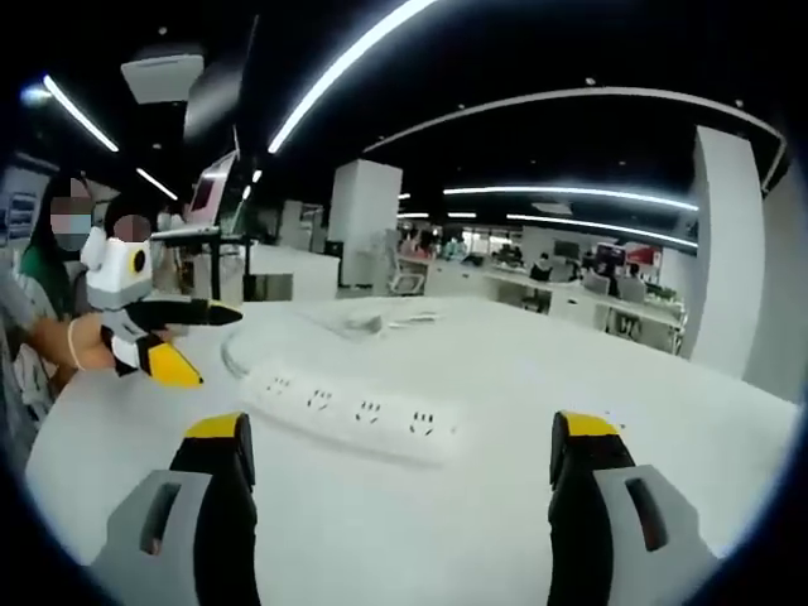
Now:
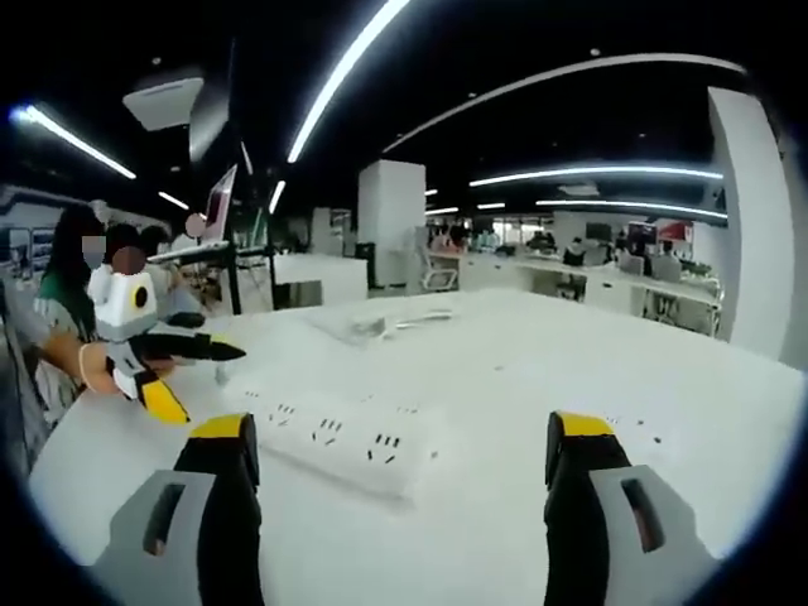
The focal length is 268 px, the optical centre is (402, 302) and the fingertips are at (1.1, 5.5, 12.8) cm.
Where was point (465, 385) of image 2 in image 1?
[460, 381]
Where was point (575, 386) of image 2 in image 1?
[562, 390]
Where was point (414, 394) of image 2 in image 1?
[415, 388]
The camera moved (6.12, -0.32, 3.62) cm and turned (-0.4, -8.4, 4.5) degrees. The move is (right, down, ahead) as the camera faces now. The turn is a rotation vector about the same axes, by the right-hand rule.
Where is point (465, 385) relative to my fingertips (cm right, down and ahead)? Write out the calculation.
Match in image 1: (460, 381)
Lens distortion: small
With the camera's turn undone = (460, 381) rotated by (0.4, 8.4, -4.5) degrees = (509, 376)
Shift in x = 509 − 465 = 44 px
Pixels from centre = 509 − 402 = 107 px
Depth = (focal length × move right − pixels from centre × move ahead) ÷ shift = (268 × 6.12 − 107 × 3.62) ÷ 44 = (1640.16 − 387.34) ÷ 44 = 1252.82 ÷ 44 = 28.5 cm
Right of the camera ≈ 7.0 cm
Down from the camera ≈ 9.4 cm
Offset = (right, down, depth) − fingertips = (7.0, 9.4, 28.5) − (1.1, 5.5, 12.8) = (5.9, 3.9, 15.7) cm
Between the fingers? no
